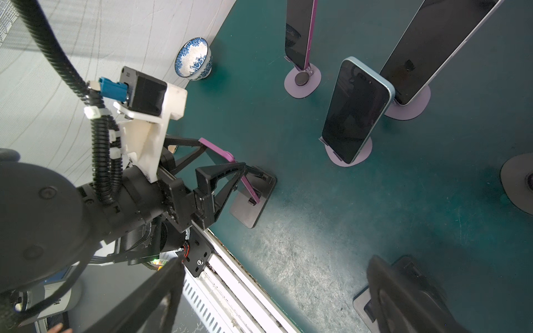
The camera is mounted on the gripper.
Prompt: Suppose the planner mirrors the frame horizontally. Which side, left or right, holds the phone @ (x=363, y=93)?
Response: left

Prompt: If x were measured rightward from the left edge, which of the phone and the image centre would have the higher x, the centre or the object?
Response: the object

